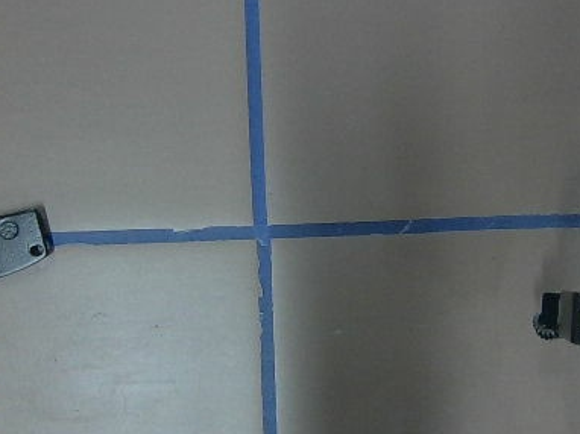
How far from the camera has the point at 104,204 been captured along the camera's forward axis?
501 mm

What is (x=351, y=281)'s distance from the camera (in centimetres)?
50.5

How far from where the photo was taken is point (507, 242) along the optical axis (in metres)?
0.505

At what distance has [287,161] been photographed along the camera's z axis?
50.2cm

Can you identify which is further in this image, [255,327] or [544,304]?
[255,327]

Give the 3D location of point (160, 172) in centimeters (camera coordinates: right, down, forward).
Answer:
(-9.2, -3.2, 50.1)

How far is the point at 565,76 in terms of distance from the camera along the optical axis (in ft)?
1.651

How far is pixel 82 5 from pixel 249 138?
0.148 metres

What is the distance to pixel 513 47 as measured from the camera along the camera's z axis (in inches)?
19.78

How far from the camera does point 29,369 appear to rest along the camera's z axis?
1.651 feet

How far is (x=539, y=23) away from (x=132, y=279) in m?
0.342

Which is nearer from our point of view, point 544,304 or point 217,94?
point 544,304

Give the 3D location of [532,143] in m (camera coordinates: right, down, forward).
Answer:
(0.173, -0.053, 0.504)

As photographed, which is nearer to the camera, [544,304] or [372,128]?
[544,304]

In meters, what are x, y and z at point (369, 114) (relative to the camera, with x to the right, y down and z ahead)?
(0.057, -0.073, 0.502)

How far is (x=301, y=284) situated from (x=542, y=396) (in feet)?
0.641

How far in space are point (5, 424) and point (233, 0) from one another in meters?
0.342

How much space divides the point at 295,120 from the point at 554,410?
28.3 centimetres

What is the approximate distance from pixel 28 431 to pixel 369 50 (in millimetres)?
366

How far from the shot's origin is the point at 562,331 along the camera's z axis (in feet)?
1.303

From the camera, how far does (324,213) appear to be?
0.503 meters
